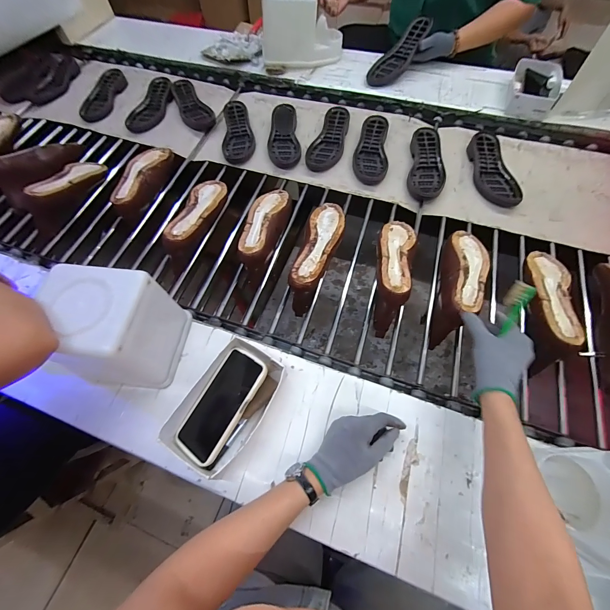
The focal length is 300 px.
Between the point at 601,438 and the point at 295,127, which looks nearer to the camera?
the point at 601,438

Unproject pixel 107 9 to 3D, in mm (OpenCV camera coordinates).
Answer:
(-828, -1237, 1255)

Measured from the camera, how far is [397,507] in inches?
16.76

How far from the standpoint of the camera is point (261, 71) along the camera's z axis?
1.018 metres

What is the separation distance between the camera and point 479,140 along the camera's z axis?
790 millimetres

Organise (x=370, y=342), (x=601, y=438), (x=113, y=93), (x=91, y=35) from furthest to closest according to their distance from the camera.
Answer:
(x=91, y=35) → (x=113, y=93) → (x=370, y=342) → (x=601, y=438)

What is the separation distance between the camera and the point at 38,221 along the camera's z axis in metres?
0.720

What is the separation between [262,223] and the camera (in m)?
0.649

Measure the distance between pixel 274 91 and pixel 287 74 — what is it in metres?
0.069

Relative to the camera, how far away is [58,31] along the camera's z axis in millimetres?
1172

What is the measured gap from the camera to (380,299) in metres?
0.591

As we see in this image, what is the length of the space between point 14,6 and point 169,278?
4.106 feet

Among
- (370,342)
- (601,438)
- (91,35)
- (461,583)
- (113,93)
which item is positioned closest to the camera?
(461,583)

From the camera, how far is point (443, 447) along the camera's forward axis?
46.0 cm

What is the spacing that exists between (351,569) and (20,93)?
1.751 m

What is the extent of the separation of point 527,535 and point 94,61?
71.64 inches

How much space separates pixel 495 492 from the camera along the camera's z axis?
1.116 feet

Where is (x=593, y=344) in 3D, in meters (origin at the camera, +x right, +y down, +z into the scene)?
(0.546, 0.075, 0.566)

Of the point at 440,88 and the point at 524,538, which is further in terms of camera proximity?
the point at 440,88

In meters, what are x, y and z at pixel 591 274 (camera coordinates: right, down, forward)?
(0.601, -0.064, 0.627)

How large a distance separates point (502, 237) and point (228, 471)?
2.434ft

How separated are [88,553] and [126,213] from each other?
1.234 m

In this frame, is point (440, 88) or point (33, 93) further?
point (33, 93)
